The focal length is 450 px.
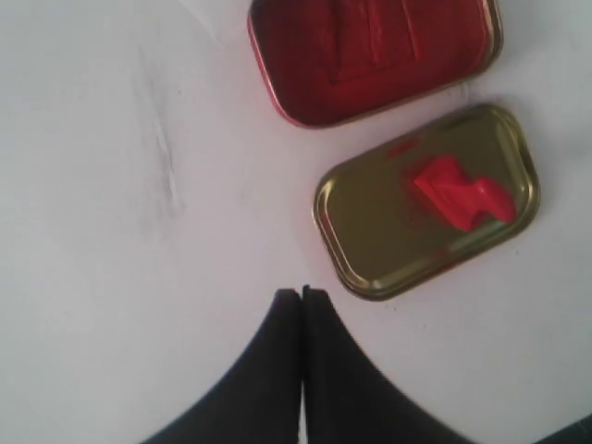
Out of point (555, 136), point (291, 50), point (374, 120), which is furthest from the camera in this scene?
point (555, 136)

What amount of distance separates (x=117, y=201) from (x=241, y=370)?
183 millimetres

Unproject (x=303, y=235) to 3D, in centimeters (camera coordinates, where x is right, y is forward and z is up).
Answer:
(0.5, 25.8, -1.9)

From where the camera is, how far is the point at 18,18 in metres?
0.228

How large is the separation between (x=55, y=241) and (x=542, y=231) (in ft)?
0.928

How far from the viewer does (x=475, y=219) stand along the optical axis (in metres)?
0.253

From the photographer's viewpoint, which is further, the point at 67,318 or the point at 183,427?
the point at 67,318

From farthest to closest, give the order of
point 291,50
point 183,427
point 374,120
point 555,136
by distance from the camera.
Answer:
point 555,136 → point 374,120 → point 291,50 → point 183,427

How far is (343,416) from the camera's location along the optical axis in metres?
0.065

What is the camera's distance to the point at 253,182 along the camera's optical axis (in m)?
0.251

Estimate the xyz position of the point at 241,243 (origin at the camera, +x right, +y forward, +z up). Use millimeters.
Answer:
(-29, 252, -24)

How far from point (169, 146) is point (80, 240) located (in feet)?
0.220

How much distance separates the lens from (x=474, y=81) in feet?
0.892

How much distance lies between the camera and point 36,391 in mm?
239

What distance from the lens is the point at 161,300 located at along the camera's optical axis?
0.810 feet

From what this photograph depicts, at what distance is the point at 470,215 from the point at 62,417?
0.243 metres

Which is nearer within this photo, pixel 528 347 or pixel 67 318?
pixel 67 318

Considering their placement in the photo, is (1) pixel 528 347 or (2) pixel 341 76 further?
(1) pixel 528 347

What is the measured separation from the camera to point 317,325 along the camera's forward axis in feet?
0.311

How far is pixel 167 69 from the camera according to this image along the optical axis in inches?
9.39

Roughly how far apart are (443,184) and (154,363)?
18.4cm

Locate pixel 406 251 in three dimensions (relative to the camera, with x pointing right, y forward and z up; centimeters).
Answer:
(6.6, 27.0, -3.0)

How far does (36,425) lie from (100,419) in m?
0.032
